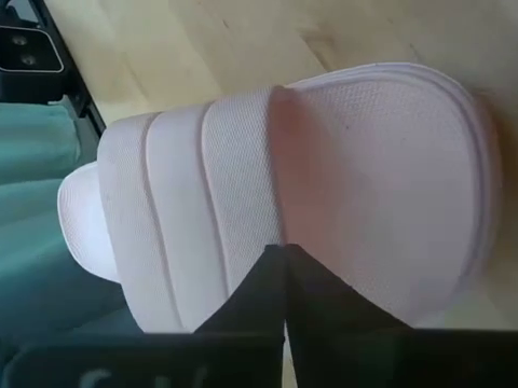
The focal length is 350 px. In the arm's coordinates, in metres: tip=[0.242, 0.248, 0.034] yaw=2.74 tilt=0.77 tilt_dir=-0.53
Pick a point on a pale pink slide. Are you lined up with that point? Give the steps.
Pale pink slide: pixel (339, 163)
Where the gripper would land if lowered straight down: (319, 238)
Offset right in the picture ≈ 0.003 m
Offset up in the picture ≈ 0.026 m
Picture right, in the arm's axes = (cos(yaw), sin(yaw)) = (cos(2.74), sin(2.74)) = (-0.920, 0.391)
Picture up, in the arm's axes = (-sin(yaw), cos(yaw)) = (-0.391, -0.920)
Move = offset right · picture right + offset up · picture up = 0.003 · (-0.920, 0.391) + 0.026 · (-0.391, -0.920) = (-0.013, -0.023) m
Goal = tip + move = (0.242, 0.248) + (-0.013, -0.023) = (0.229, 0.225) m
Length of the move = √((-0.013)² + (-0.023)²) = 0.026 m
Lined up (within 0.02 m)? 0.026 ≥ 0.02, so no
